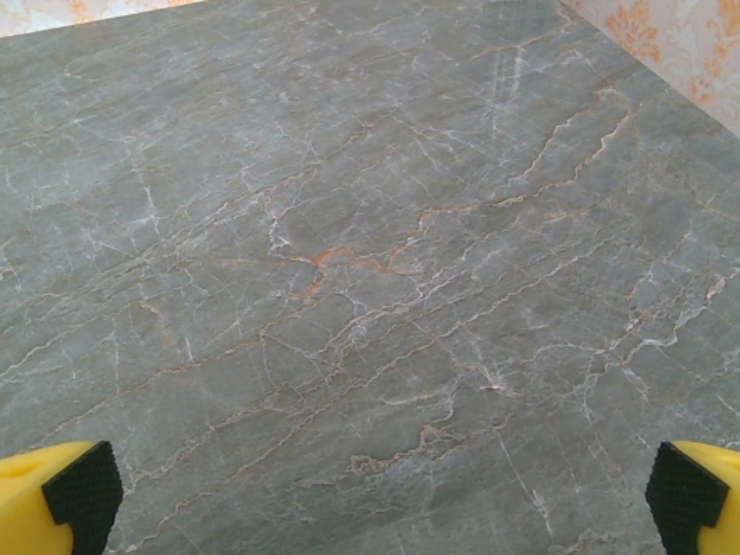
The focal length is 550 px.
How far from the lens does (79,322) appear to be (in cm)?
20.3

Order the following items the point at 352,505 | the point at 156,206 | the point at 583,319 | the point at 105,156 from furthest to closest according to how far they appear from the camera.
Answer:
the point at 105,156 > the point at 156,206 > the point at 583,319 > the point at 352,505

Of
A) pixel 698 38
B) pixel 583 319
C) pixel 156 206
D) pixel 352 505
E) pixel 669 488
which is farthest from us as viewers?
pixel 698 38

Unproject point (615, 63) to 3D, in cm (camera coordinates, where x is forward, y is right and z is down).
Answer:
(30.0, 13.9, -12.1)

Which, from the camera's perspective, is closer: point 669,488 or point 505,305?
point 669,488

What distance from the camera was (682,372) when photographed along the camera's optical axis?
0.585ft

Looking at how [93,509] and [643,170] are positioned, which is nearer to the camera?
[93,509]

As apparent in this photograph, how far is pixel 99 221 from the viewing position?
237 millimetres

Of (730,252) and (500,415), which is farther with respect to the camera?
(730,252)

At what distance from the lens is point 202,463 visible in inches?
6.58

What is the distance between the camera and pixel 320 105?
0.29 meters

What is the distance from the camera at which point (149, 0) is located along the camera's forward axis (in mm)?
383

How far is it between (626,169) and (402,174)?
0.335 ft

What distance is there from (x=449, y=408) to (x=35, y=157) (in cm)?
23.6

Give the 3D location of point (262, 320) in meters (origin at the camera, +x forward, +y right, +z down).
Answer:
(0.200, -0.039, 0.016)

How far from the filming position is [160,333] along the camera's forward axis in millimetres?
198

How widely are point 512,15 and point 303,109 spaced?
0.524ft

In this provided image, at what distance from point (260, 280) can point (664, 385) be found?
0.15 metres

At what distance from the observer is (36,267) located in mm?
221

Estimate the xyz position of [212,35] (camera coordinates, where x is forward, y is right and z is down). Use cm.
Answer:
(34.1, -10.0, -15.4)

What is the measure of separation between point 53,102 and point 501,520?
30.7 centimetres

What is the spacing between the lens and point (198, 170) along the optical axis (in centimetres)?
25.6

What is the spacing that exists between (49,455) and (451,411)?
118 mm
